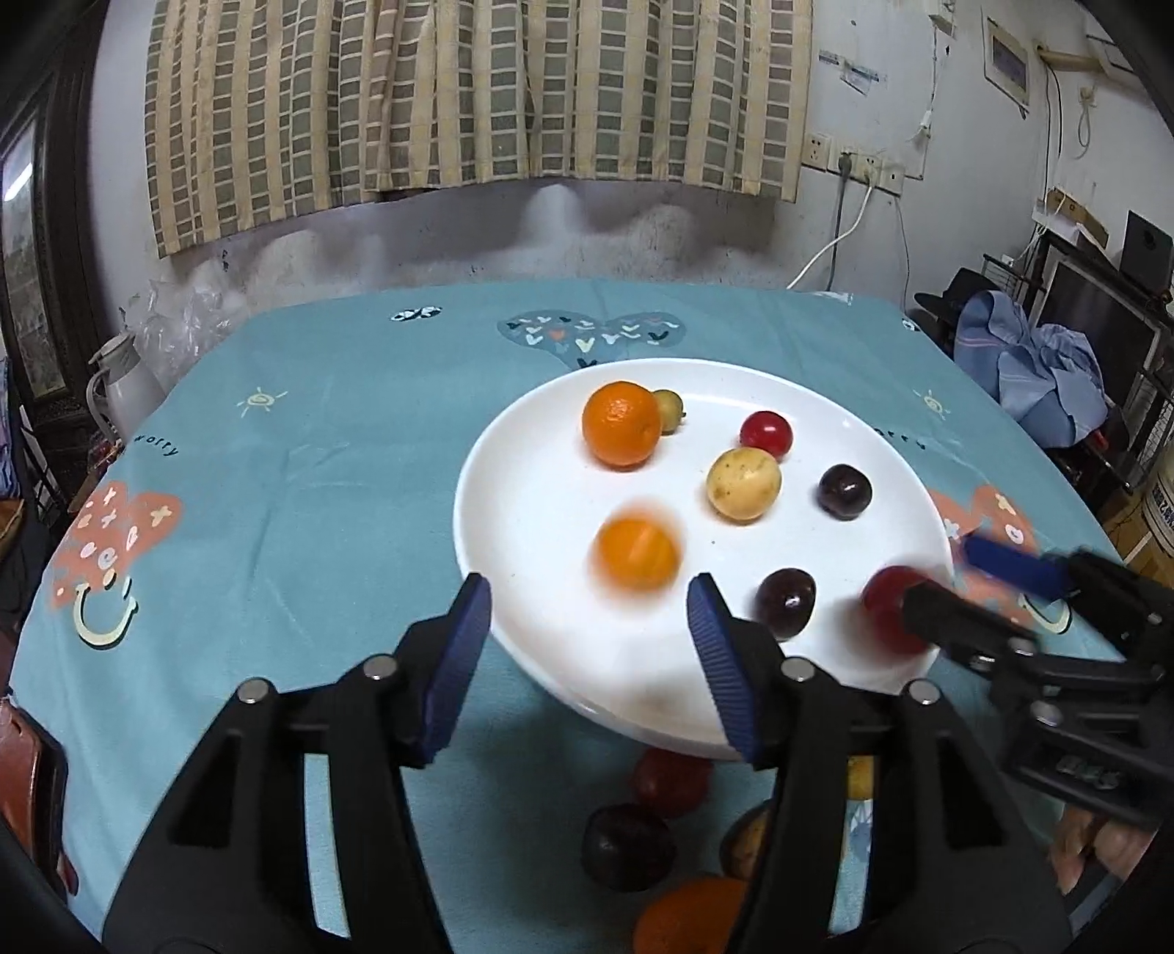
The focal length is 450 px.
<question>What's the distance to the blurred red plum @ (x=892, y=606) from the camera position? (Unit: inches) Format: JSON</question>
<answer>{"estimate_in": 5.7}</answer>
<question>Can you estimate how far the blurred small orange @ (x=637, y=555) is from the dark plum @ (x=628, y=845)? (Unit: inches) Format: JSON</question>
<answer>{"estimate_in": 4.3}</answer>
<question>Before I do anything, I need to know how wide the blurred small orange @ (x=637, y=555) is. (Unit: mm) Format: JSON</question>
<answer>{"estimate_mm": 37}</answer>
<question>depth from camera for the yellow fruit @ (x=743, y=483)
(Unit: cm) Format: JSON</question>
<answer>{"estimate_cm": 21.2}</answer>
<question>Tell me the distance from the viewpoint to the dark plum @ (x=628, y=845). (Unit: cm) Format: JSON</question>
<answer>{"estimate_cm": 9.9}</answer>
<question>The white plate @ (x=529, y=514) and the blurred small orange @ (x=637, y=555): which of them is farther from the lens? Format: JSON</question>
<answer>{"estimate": "white plate"}</answer>
